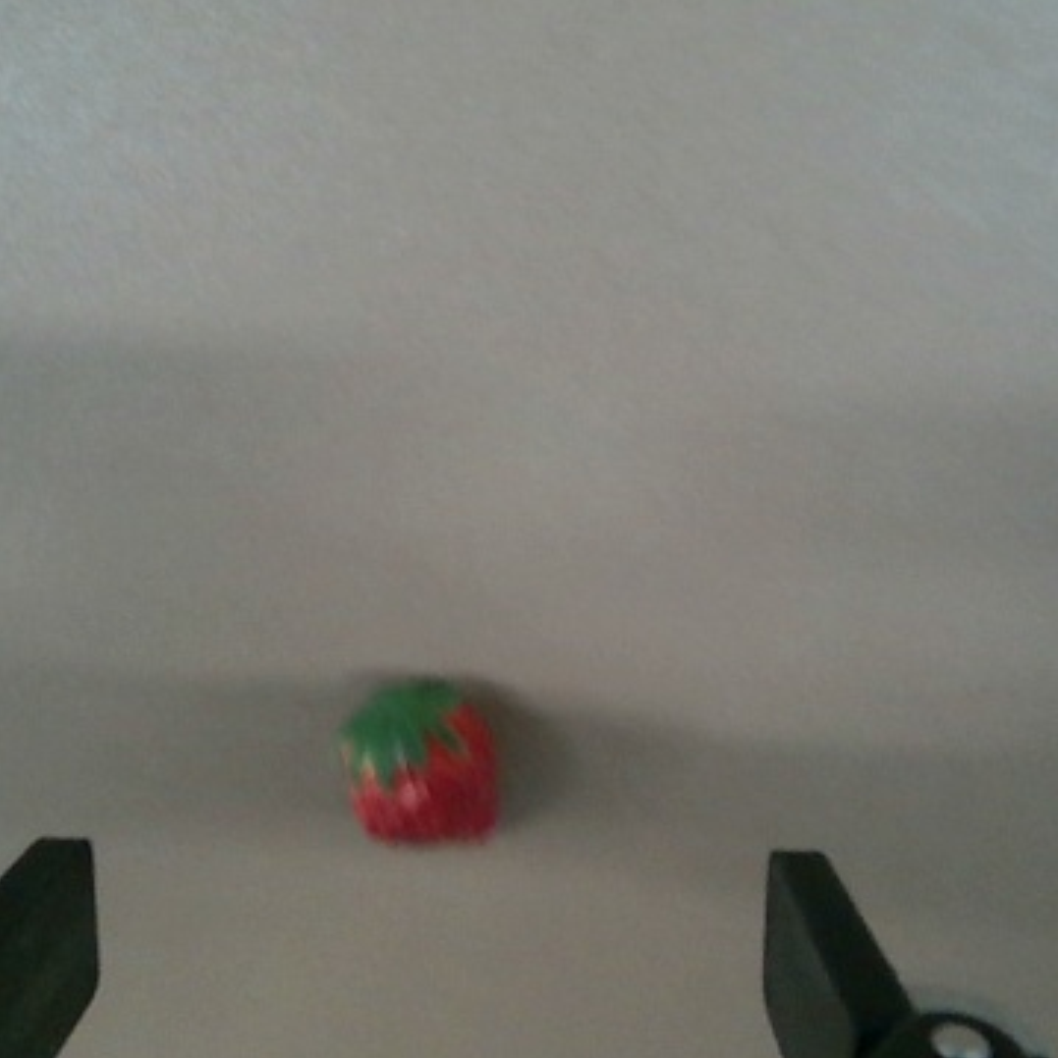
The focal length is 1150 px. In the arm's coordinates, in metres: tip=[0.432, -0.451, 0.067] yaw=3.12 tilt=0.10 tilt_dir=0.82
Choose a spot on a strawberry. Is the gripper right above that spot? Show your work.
Strawberry: at (419, 747)
Where the gripper would land: (468, 764)
Offset right in the image ≈ -0.009 m
Offset up in the image ≈ 0.004 m
Image right, in the arm's axes = (cos(yaw), sin(yaw)) = (cos(3.12), sin(3.12)) = (-1.000, 0.022)
Image up, in the arm's axes = (-sin(yaw), cos(yaw)) = (-0.022, -1.000)
Move = offset right * image right + offset up * image up = -0.009 * (-1.000, 0.022) + 0.004 * (-0.022, -1.000) = (0.009, -0.004) m
New position = tip + move = (0.432, -0.451) + (0.009, -0.004) = (0.441, -0.455) m
Length of the move = sqrt(0.009^2 + (-0.004)^2) = 0.010 m
Lined up (within 0.02 m)? 0.010 < 0.02, so yes
